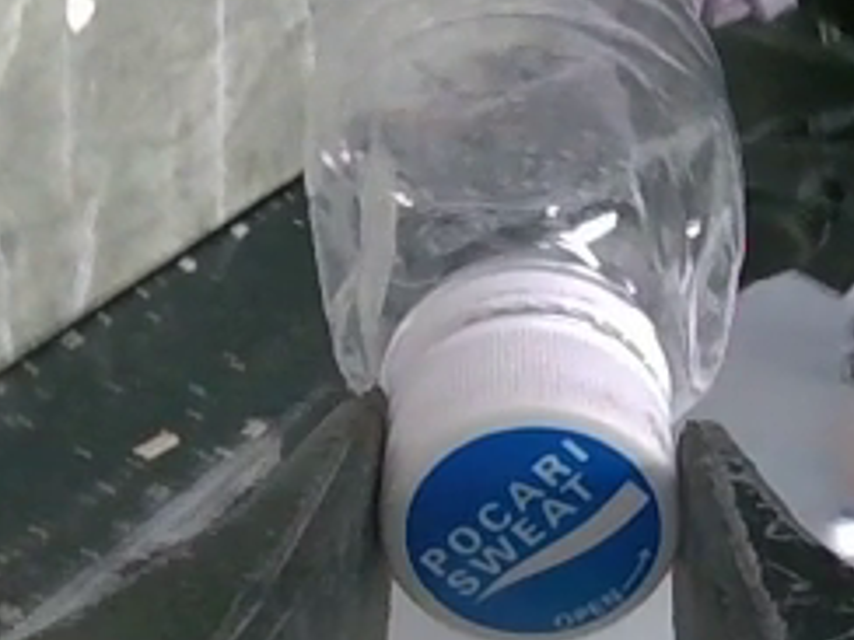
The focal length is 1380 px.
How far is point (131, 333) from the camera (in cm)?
37.2
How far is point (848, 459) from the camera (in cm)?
83.8
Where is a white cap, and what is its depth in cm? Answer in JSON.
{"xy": [526, 382], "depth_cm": 13.1}
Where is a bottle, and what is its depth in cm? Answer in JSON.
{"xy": [519, 127], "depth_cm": 18.8}
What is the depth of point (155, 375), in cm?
38.1
